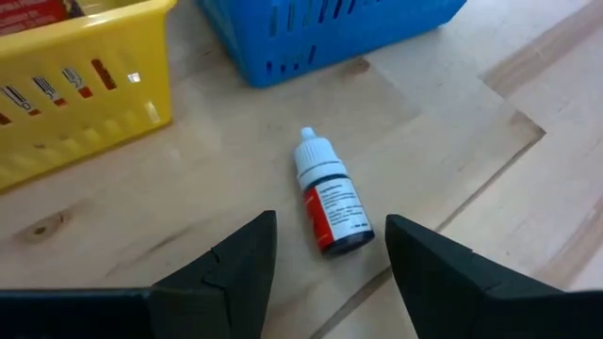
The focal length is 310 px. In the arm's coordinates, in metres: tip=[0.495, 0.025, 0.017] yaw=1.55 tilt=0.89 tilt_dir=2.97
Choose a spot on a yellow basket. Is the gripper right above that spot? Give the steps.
Yellow basket: pixel (85, 79)
Going straight down, the gripper lands at: (332, 225)
Error right in the picture ≈ -0.078 m
Error up in the picture ≈ 0.025 m
Picture right, in the arm's axes = (cos(yaw), sin(yaw)) = (cos(1.55), sin(1.55)) = (0.021, 1.000)
Picture up, in the arm's axes = (-sin(yaw), cos(yaw)) = (-1.000, 0.021)
Move = error right × picture right + error up × picture up = -0.078 × (0.021, 1.000) + 0.025 × (-1.000, 0.021) = (-0.027, -0.077) m
New position = tip + move = (0.495, 0.025) + (-0.027, -0.077) = (0.468, -0.052) m
Length of the move = √((-0.027)² + (-0.077)²) = 0.082 m
Lined up (within 0.02 m)? 0.082 ≥ 0.02, so no
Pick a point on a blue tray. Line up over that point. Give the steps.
Blue tray: pixel (285, 37)
Going straight down, the gripper lands at: (332, 225)
Error right in the picture ≈ -0.022 m
Error up in the picture ≈ 0.062 m
Picture right, in the arm's axes = (cos(yaw), sin(yaw)) = (cos(1.55), sin(1.55)) = (0.021, 1.000)
Picture up, in the arm's axes = (-sin(yaw), cos(yaw)) = (-1.000, 0.021)
Move = error right × picture right + error up × picture up = -0.022 × (0.021, 1.000) + 0.062 × (-1.000, 0.021) = (-0.062, -0.021) m
New position = tip + move = (0.495, 0.025) + (-0.062, -0.021) = (0.433, 0.004) m
Length of the move = √((-0.062)² + (-0.021)²) = 0.065 m
Lined up to begin with (within 0.02 m)? 0.065 ≥ 0.02, so no
